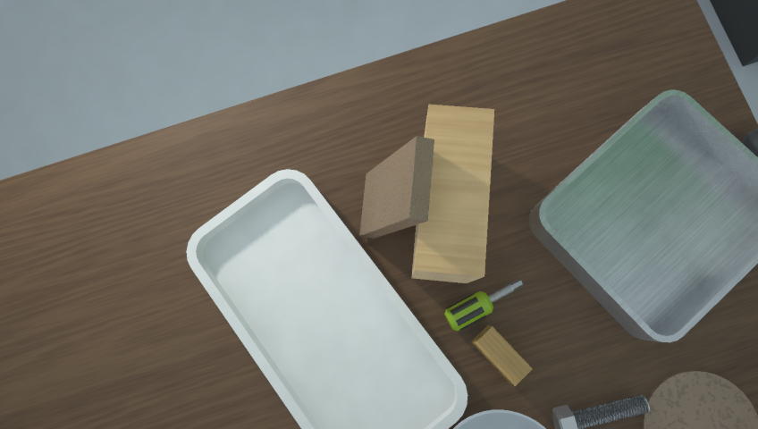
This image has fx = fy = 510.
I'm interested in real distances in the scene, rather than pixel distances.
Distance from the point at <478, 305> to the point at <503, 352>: 1.8 inches
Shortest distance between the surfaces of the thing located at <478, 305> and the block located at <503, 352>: 0.3 inches
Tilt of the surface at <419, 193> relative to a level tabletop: 20 deg
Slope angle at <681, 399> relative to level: 0 deg
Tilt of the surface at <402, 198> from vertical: 20 deg
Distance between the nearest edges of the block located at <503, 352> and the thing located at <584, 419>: 1.5 inches
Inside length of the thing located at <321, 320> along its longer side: 10.2 inches
